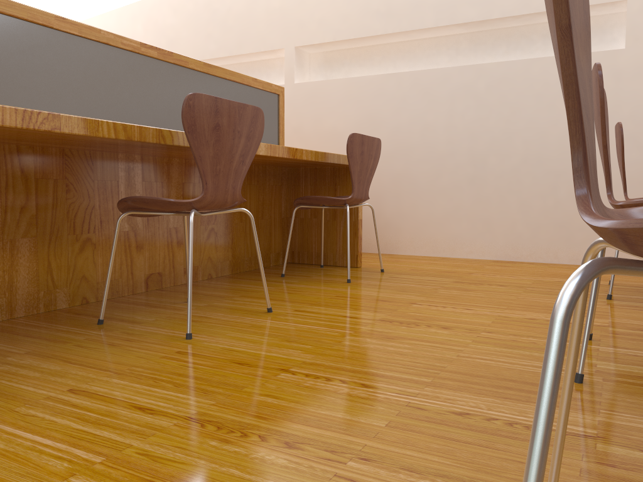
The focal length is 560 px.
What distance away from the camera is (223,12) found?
430 cm

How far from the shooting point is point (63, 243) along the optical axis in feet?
6.39

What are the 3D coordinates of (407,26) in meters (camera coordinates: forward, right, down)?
(3.62, 0.56, -1.40)

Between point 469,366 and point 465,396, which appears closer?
point 465,396

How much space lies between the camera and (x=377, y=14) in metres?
3.71

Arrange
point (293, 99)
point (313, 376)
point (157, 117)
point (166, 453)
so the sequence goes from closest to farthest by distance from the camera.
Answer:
point (166, 453)
point (313, 376)
point (157, 117)
point (293, 99)

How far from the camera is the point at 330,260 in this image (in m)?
3.15

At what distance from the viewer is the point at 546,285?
2.49m

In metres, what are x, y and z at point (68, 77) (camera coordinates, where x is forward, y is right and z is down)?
(1.99, -0.90, -0.59)

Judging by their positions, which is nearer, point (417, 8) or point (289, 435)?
point (289, 435)

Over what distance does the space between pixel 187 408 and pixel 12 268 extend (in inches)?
42.0

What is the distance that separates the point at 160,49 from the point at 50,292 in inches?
43.8

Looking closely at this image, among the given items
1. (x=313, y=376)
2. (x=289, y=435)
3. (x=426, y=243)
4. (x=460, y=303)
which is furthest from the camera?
(x=426, y=243)

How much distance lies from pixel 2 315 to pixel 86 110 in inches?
31.2

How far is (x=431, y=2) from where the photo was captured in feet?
11.6

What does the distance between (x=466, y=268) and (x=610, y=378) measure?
6.09 feet

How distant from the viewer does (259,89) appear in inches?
119

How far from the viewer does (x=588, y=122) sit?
0.52 m

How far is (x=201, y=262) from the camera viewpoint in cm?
260

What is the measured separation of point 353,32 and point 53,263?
105 inches

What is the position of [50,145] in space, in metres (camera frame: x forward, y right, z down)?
(1.80, -0.88, -0.31)

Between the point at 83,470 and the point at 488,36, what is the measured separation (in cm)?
354

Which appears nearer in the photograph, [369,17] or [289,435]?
[289,435]
